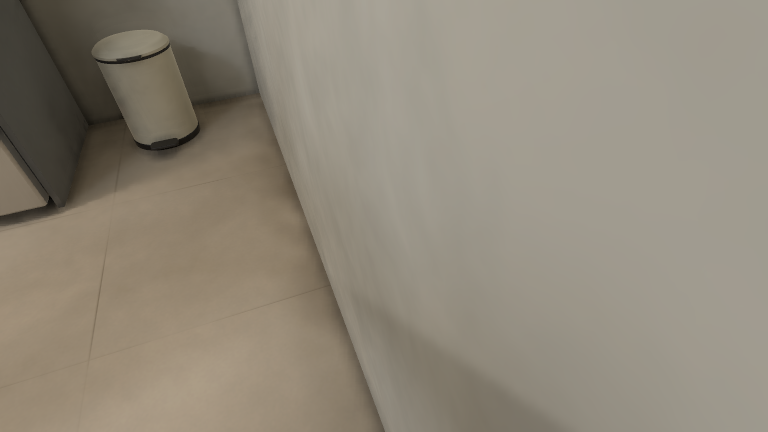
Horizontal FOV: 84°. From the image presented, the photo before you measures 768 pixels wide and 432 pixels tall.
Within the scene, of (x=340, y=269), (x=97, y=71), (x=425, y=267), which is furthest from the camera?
(x=97, y=71)

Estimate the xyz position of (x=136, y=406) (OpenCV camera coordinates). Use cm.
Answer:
(-51.3, 39.5, 88.7)

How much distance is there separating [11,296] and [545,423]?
55.22 inches

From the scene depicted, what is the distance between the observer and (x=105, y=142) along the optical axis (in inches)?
66.98

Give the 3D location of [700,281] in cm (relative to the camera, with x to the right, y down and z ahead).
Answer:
(7.9, 1.6, 10.6)

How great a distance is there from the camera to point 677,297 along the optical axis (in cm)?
11.4

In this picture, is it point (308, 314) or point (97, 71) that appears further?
point (97, 71)

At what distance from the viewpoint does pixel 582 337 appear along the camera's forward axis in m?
0.158

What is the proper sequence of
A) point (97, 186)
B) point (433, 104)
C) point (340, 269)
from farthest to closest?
point (97, 186)
point (340, 269)
point (433, 104)

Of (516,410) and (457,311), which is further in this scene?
(457,311)

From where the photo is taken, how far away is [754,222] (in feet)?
0.297

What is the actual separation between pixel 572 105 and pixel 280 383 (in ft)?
3.009

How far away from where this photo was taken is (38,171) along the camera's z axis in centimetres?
130.5

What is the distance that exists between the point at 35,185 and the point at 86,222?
0.176 m

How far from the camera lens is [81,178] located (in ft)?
4.983

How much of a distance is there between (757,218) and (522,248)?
0.308 feet

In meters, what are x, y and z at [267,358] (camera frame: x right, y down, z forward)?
(-0.261, 0.319, 0.958)

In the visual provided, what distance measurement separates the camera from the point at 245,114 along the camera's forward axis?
6.017 feet

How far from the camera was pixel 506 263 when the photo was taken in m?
0.197

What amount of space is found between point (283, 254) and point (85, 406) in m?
0.542

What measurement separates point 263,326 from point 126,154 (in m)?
1.045

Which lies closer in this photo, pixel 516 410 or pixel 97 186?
pixel 516 410

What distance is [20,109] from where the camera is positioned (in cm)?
129.1
